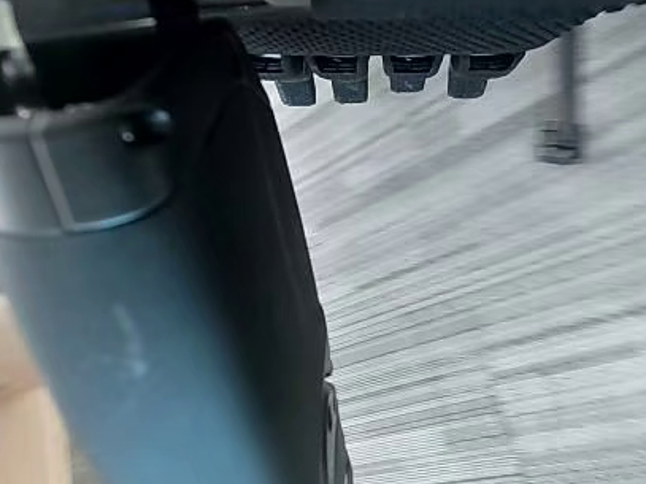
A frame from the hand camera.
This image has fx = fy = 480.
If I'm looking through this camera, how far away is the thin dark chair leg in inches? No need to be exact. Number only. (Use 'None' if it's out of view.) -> 23
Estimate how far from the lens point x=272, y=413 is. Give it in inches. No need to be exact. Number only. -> 3
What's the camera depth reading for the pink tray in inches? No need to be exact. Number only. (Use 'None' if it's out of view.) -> None
